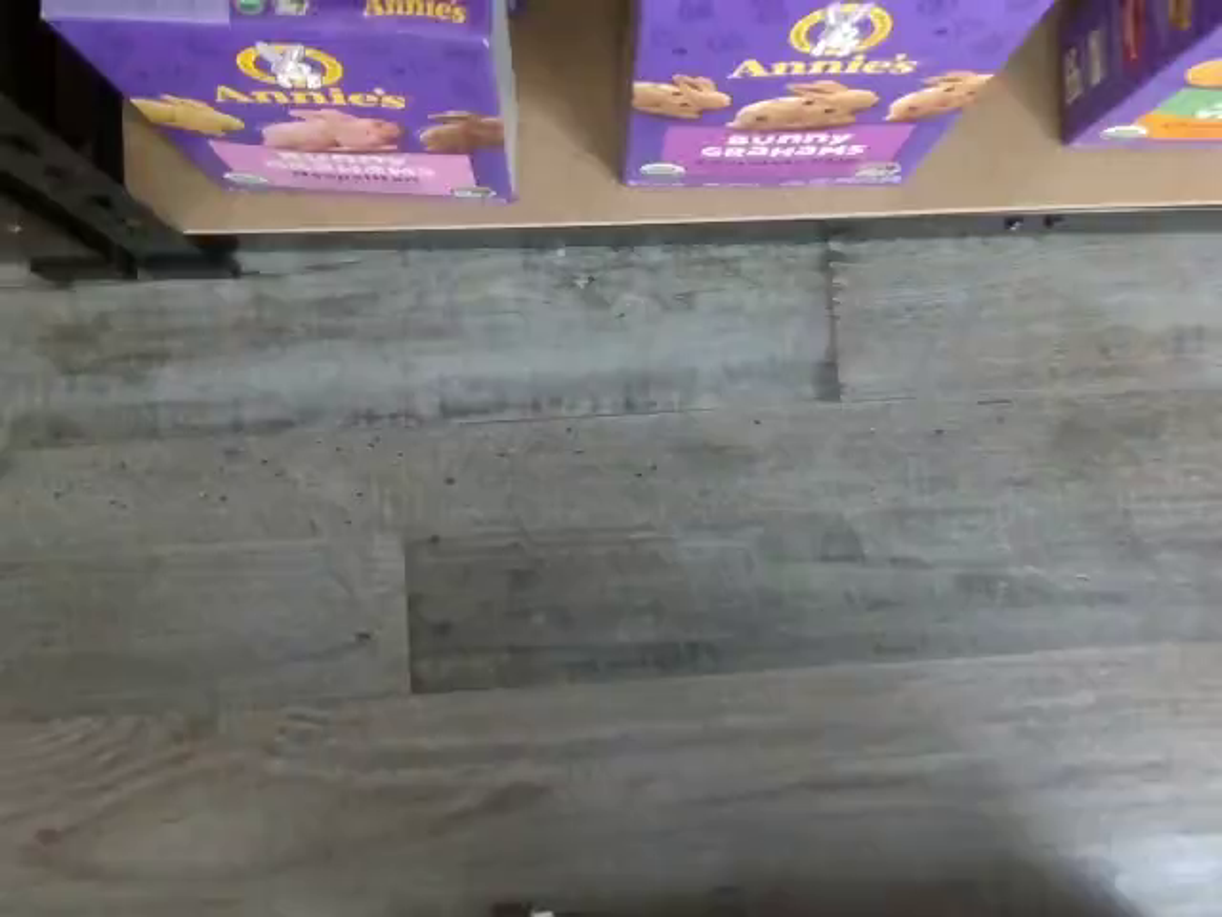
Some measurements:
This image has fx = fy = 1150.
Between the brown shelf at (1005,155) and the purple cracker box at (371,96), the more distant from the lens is the brown shelf.
